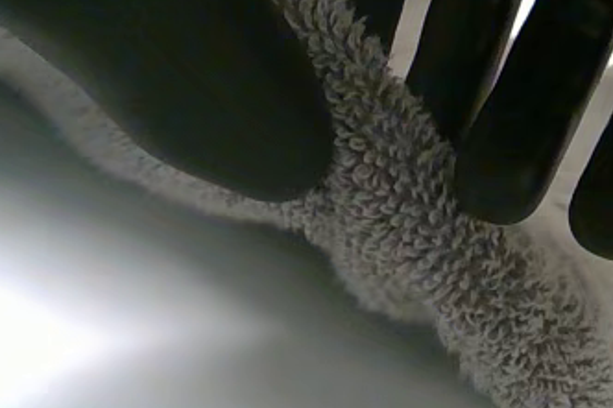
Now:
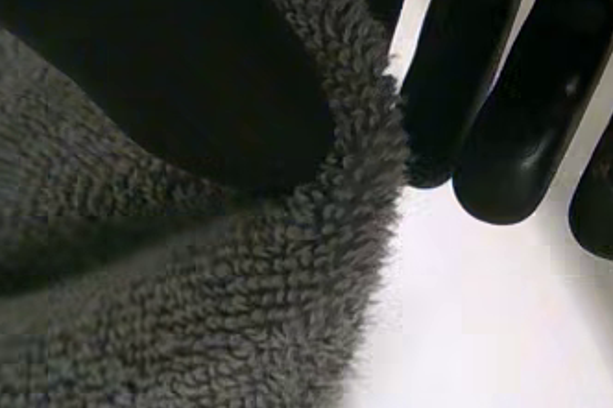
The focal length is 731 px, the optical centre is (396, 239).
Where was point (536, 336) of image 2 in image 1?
out of view
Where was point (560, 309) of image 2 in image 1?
out of view
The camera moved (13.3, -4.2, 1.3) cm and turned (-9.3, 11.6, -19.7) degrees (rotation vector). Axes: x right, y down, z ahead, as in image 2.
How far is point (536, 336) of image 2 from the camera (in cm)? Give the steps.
In image 1: out of view, so can't triangulate
Depth ~ 53.8 cm
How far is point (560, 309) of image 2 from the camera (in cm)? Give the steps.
In image 1: out of view, so can't triangulate
Depth ~ 58.5 cm
